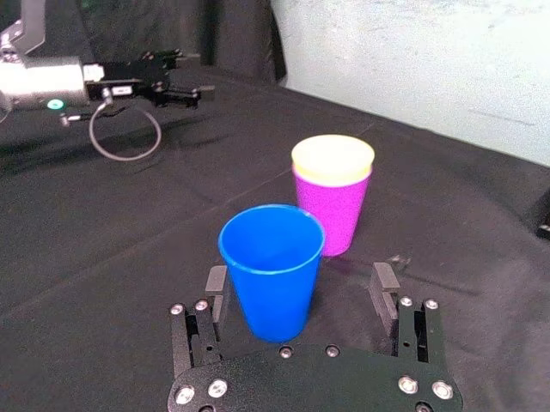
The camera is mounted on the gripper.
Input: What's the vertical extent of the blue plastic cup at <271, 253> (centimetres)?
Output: 8.3
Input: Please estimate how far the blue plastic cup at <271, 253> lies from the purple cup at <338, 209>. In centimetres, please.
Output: 6.3
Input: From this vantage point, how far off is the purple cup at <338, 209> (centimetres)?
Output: 26.5
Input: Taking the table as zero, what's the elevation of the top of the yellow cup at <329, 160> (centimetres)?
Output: 9.4
